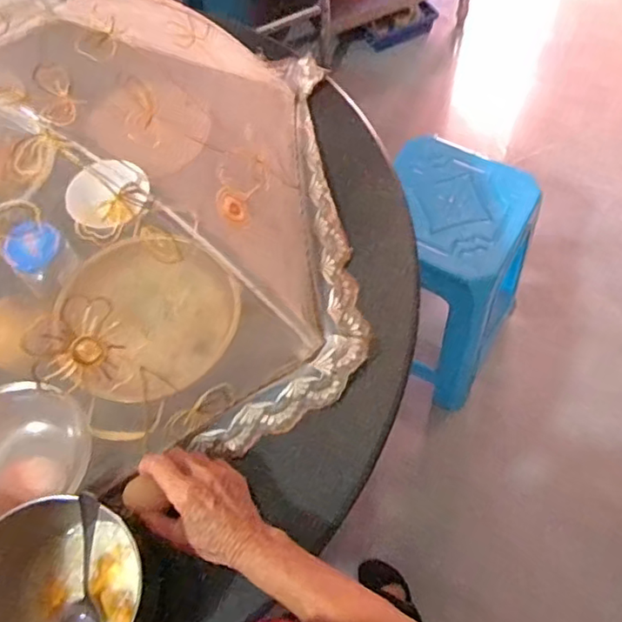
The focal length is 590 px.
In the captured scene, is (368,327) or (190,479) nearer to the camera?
(190,479)

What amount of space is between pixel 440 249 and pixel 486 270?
8.7 centimetres

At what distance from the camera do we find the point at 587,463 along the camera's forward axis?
1305 mm

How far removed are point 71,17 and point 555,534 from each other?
126.0cm

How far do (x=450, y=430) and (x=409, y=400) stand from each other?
146mm

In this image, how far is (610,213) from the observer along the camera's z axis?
1.665 metres

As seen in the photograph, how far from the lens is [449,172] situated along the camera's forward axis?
1.126 metres

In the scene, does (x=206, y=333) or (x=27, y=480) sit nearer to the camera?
(x=27, y=480)

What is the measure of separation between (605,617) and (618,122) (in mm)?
1399

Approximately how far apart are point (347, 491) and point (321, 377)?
11.8 centimetres

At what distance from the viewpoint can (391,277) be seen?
0.683 meters

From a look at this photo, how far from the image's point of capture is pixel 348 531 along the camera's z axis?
4.214 ft

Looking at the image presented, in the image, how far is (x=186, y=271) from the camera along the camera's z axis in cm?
68.3

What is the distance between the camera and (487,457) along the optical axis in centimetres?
135.8

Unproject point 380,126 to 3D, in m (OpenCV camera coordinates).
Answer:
(0.222, -0.586, 1.905)

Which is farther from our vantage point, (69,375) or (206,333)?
(206,333)

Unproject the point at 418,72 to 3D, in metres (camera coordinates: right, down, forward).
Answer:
(0.336, -0.746, 1.879)

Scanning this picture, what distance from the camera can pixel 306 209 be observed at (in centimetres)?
70.4

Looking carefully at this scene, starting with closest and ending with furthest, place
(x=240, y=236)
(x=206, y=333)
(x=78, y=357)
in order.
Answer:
1. (x=78, y=357)
2. (x=240, y=236)
3. (x=206, y=333)

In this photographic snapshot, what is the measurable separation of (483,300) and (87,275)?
68.9cm

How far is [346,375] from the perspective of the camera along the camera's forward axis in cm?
61.2

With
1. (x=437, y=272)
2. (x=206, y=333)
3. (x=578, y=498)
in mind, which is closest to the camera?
(x=206, y=333)

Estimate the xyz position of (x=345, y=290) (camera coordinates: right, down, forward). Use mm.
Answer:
(39, -22, 665)
